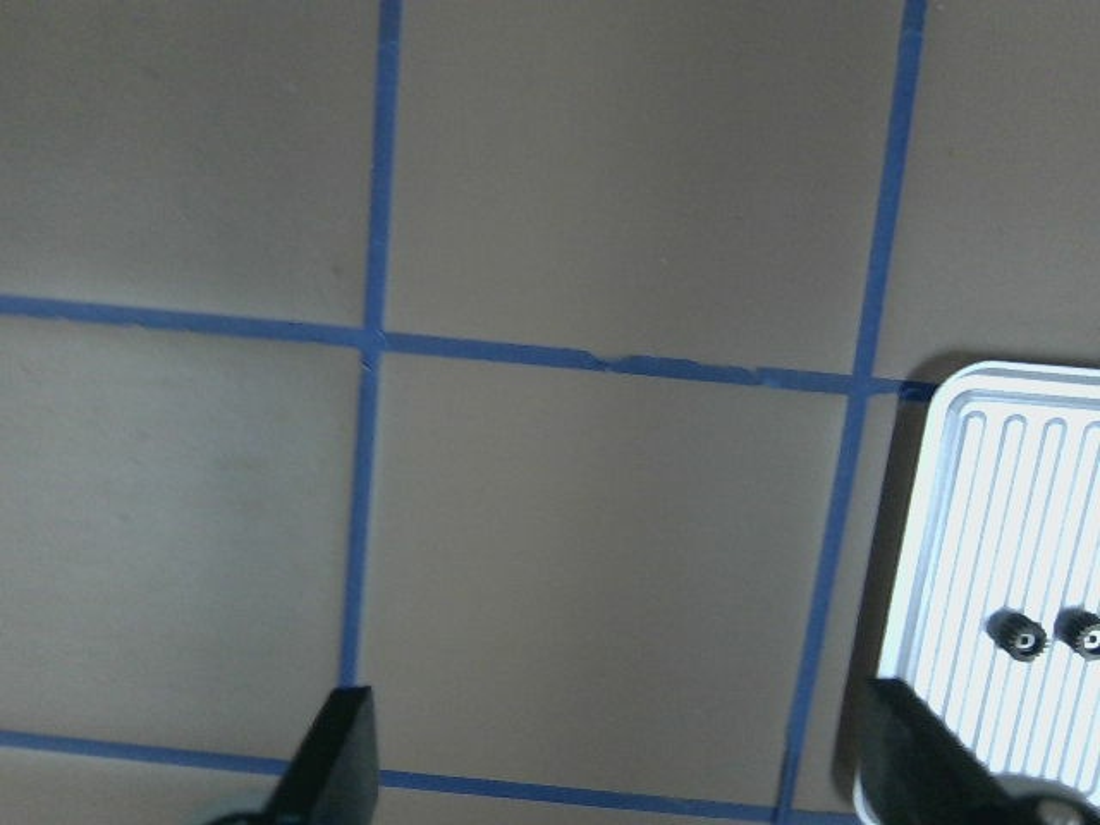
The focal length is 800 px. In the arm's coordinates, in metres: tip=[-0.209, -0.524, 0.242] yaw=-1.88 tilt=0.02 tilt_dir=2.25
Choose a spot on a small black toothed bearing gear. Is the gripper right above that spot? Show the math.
Small black toothed bearing gear: pixel (1021, 636)
Spot straight below the gripper: (583, 465)
Offset right in the image: about 0.224 m
Offset up in the image: about -0.093 m
Image right, in the arm's axes = (cos(yaw), sin(yaw)) = (cos(-1.88), sin(-1.88)) = (-0.304, -0.953)
Image up, in the arm's axes = (-sin(yaw), cos(yaw)) = (0.953, -0.304)
Move = offset right * image right + offset up * image up = 0.224 * (-0.304, -0.953) + (-0.093) * (0.953, -0.304) = (-0.157, -0.185) m
Target = tip + move = (-0.209, -0.524) + (-0.157, -0.185) = (-0.366, -0.709) m
Distance to move = sqrt((-0.157)^2 + (-0.185)^2) = 0.243 m
Lined up (within 0.02 m)? 0.243 >= 0.02, so no
